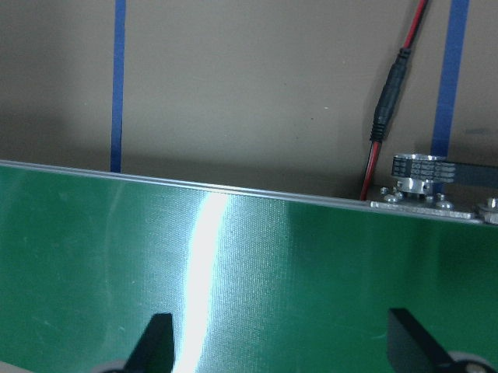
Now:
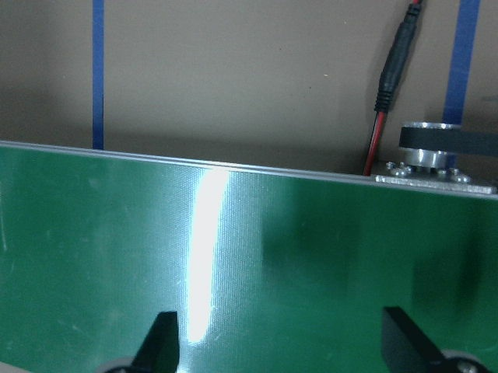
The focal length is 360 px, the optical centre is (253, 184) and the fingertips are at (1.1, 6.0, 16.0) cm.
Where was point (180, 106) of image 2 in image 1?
[191, 133]
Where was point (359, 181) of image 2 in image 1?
[355, 206]
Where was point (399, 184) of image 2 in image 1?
[391, 209]
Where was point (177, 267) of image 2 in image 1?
[175, 276]
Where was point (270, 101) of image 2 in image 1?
[275, 130]
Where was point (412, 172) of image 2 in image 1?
[403, 197]
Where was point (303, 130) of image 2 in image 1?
[304, 156]
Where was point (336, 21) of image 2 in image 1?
[336, 60]
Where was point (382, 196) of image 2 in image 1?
[375, 220]
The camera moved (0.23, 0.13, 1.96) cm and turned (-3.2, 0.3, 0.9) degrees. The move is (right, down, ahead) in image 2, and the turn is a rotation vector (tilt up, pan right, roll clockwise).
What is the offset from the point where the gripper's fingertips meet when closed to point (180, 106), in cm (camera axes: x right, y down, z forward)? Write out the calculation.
Match in image 1: (191, 133)
Lens distortion: small
With the camera's turn undone = (191, 133) rotated by (3.2, -0.3, -0.9) degrees = (187, 113)
Parallax in x = 187 − 180 = 7 px, too small to triangulate
Depth by eye ≈ 25.1 cm
Right of the camera = (x − centre x) × depth / focal length = (180 − 253) × 25.1 / 360 = -5.1 cm
Down from the camera = (y − centre y) × depth / focal length = (106 − 184) × 25.1 / 360 = -5.4 cm
Offset = (right, down, depth) − fingertips = (-5.1, -5.4, 25.1) − (1.1, 6.0, 16.0) = (-6.2, -11.4, 9.1) cm
Would the fingertips close on that exact spot? no
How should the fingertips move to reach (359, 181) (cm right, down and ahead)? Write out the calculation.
Match in image 1: (355, 206)
Lens distortion: small
With the camera's turn undone = (355, 206) rotated by (3.2, -0.3, -0.9) degrees = (353, 184)
Parallax in x = 353 − 359 = -6 px, too small to triangulate
Depth by eye ≈ 15.9 cm
Right of the camera = (x − centre x) × depth / focal length = (359 − 253) × 15.9 / 360 = 4.7 cm
Down from the camera = (y − centre y) × depth / focal length = (181 − 184) × 15.9 / 360 = -0.1 cm
Offset = (right, down, depth) − fingertips = (4.7, -0.1, 15.9) − (1.1, 6.0, 16.0) = (3.6, -6.1, -0.1) cm
Would the fingertips close on that exact spot? no
